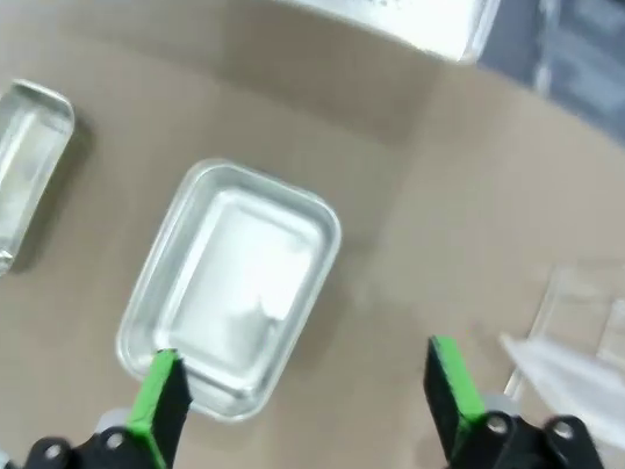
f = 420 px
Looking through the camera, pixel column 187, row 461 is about 34 centimeters away.
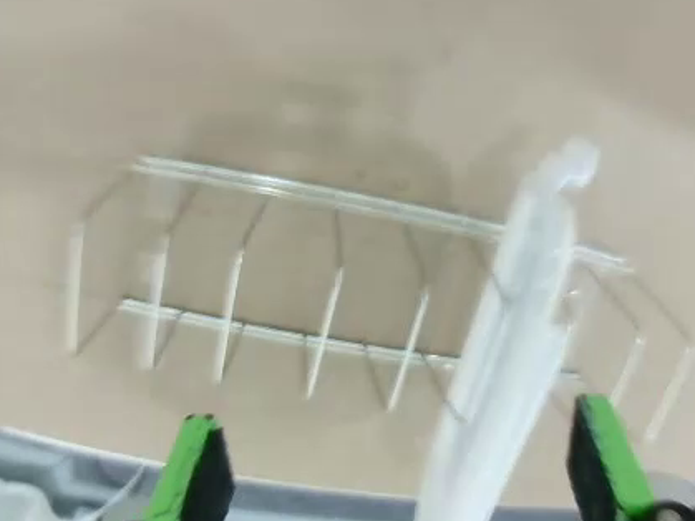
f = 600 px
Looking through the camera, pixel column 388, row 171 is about 33 centimeters away.
